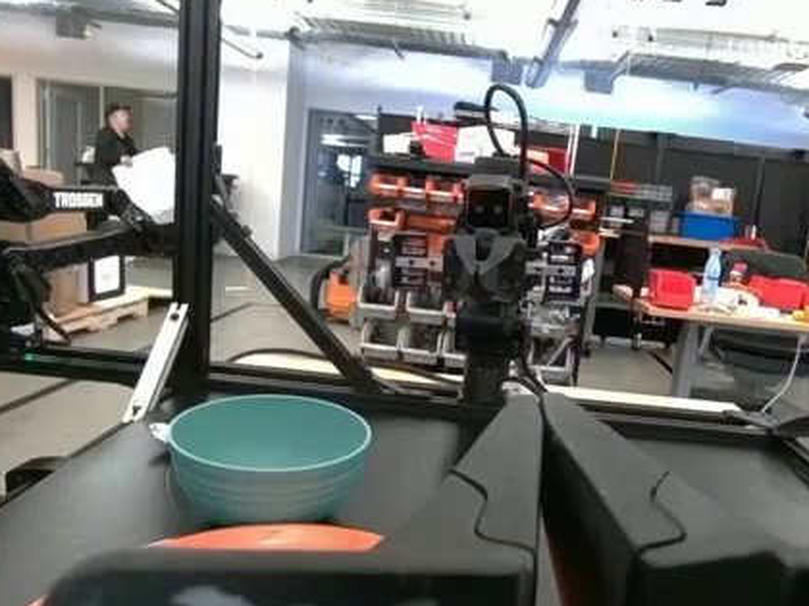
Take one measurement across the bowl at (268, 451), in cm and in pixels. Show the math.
True size ≈ 12.7 cm
Opposite edges: (172, 460), (363, 460)
Size in pixels = 363 - 172 = 191 px
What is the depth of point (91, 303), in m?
3.067
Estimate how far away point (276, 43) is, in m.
4.496
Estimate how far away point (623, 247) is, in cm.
251.8
